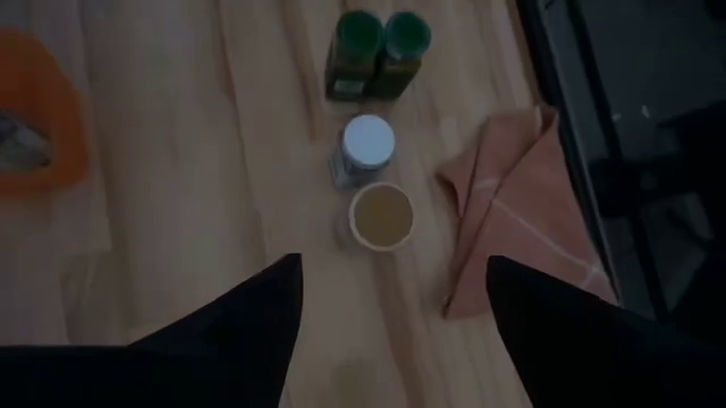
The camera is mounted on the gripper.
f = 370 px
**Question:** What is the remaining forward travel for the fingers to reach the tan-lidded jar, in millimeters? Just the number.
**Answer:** 189

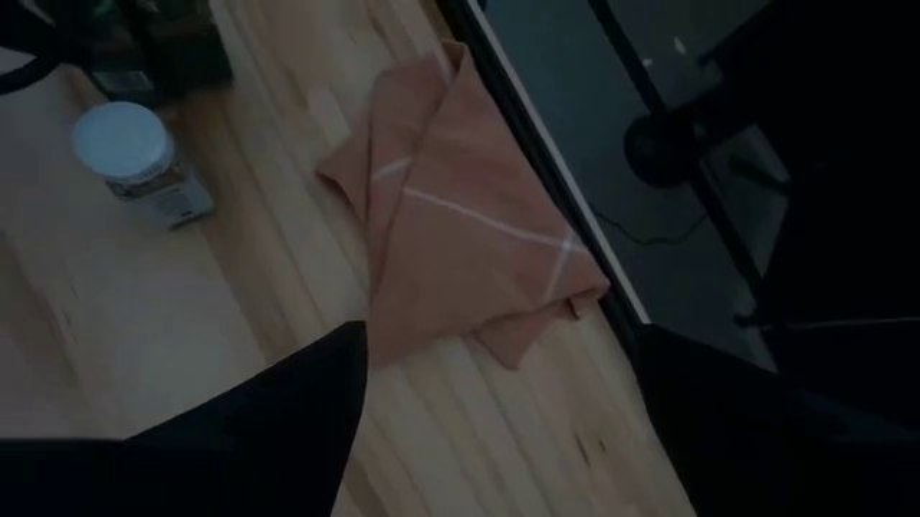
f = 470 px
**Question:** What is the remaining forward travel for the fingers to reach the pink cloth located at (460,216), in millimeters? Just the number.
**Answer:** 289

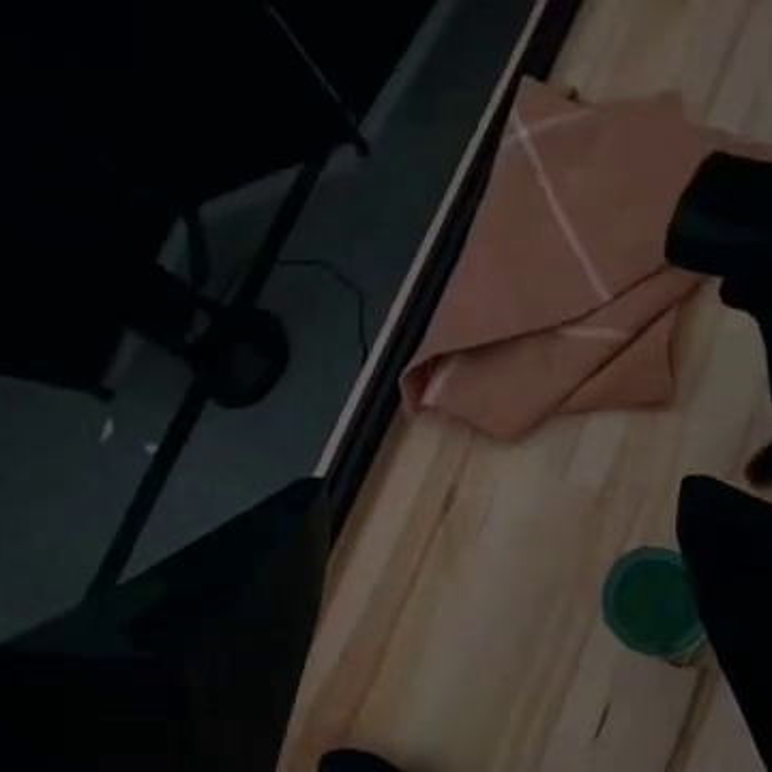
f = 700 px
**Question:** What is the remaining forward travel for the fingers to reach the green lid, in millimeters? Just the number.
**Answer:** 146

